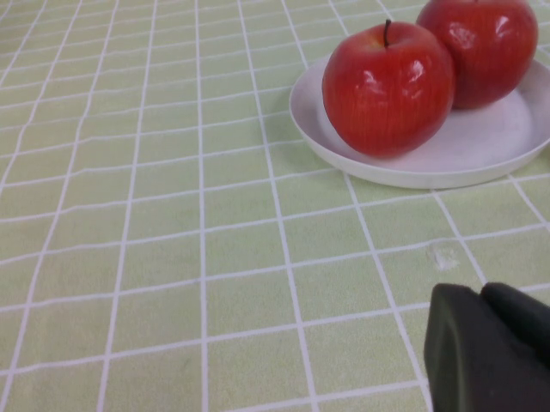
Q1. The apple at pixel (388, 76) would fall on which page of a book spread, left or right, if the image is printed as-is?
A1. right

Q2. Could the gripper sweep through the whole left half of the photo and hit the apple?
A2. no

